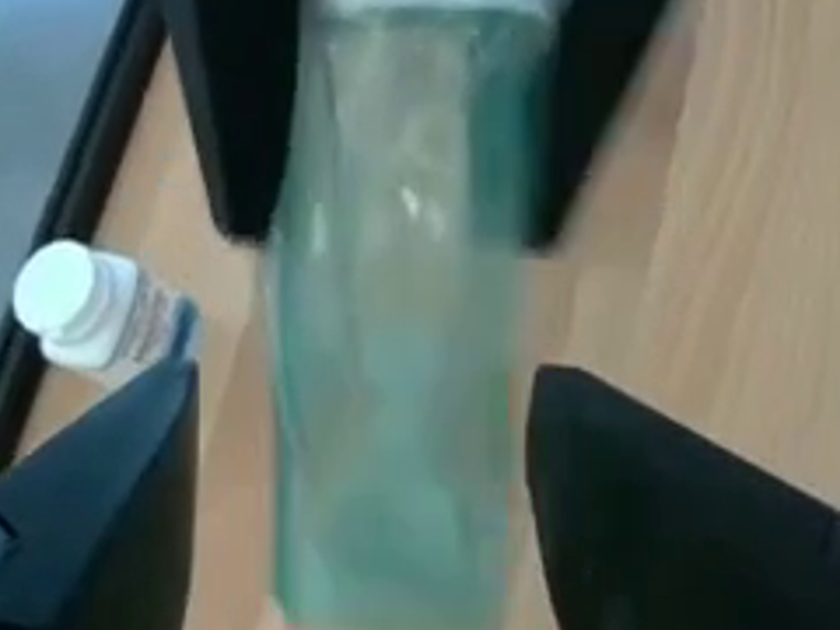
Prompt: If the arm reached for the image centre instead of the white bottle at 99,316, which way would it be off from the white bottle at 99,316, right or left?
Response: Right.

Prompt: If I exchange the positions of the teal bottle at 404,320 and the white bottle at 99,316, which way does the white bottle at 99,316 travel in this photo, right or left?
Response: Right.

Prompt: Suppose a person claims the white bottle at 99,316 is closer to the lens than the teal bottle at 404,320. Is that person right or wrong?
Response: Wrong.

